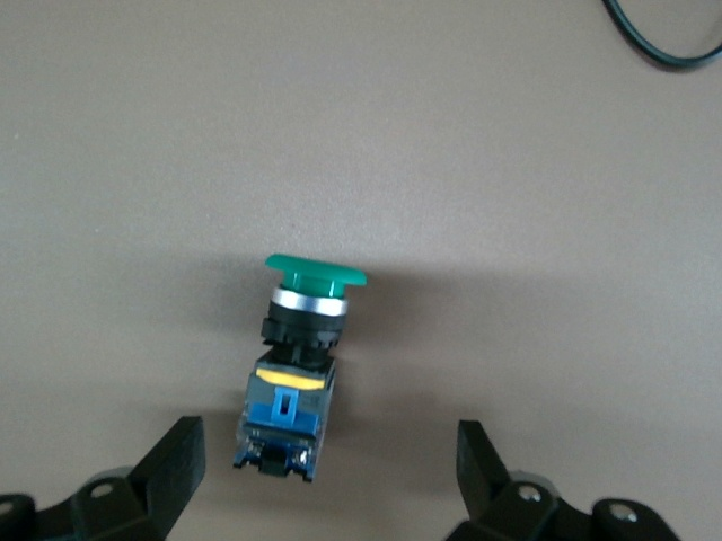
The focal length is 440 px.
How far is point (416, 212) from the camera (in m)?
0.18
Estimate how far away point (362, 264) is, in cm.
18.6
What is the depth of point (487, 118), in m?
0.18
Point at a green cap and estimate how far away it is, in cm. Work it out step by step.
Location: (307, 276)
Opposite edges: (311, 296), (318, 260)
Size in the image = sqrt((318 - 311)^2 + (296 - 260)^2) = 37 px
Actual size ≈ 1.3 cm
Depth = focal length * actual size / size in the image = 440 * 1.3 / 37 = 15.5 cm
